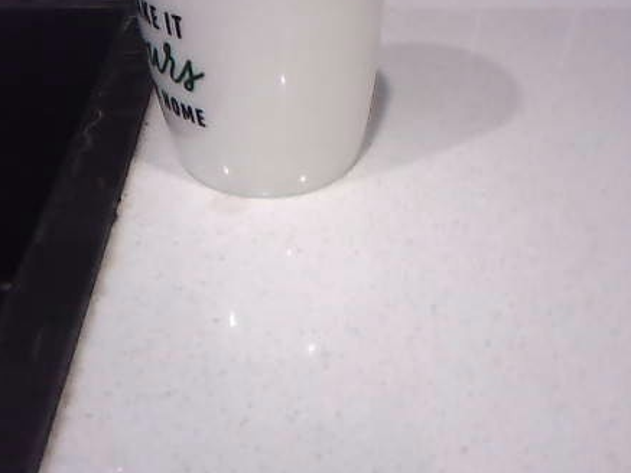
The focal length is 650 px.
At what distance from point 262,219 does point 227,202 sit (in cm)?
1.7

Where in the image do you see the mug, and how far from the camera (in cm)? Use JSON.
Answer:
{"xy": [270, 54], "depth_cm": 21.1}

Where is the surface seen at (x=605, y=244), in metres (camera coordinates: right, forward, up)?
(0.103, 0.231, -0.003)

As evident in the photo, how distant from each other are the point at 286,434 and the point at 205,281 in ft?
0.21

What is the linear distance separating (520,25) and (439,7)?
0.153 ft

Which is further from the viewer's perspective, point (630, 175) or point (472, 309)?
point (630, 175)

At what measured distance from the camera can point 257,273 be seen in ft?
0.72

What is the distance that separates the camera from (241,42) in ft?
0.68

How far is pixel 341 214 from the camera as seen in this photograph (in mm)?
244

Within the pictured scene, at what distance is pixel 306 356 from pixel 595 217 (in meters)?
0.12

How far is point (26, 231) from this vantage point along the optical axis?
0.46 metres

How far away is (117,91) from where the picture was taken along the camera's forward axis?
0.30 metres

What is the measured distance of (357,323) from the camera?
0.20 m

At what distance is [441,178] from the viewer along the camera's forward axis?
0.853 feet

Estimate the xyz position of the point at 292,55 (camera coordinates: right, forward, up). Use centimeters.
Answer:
(-0.7, 21.3, 5.8)

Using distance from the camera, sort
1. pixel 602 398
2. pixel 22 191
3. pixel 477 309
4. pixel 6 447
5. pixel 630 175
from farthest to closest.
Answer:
1. pixel 22 191
2. pixel 630 175
3. pixel 477 309
4. pixel 602 398
5. pixel 6 447

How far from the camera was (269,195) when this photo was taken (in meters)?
0.25
